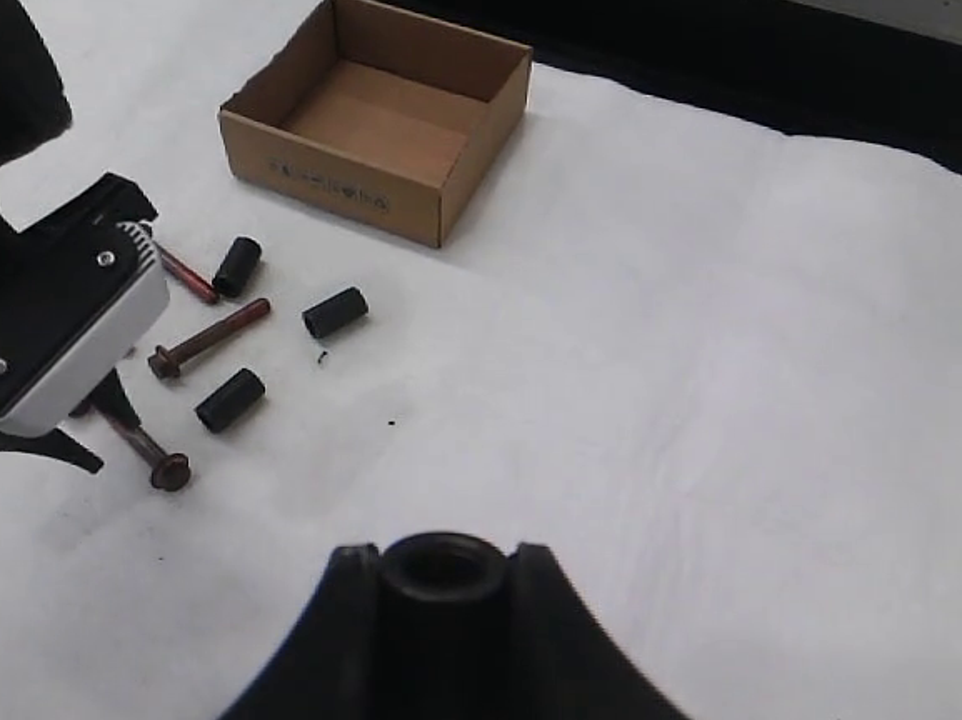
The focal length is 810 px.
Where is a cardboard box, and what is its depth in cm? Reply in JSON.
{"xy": [337, 185], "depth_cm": 46.8}
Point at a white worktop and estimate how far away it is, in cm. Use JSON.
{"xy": [729, 320], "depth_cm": 45.0}
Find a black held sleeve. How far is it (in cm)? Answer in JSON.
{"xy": [440, 609], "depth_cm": 9.8}
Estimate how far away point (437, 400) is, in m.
0.42
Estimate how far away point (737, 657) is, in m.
0.36
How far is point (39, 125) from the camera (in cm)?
20.3
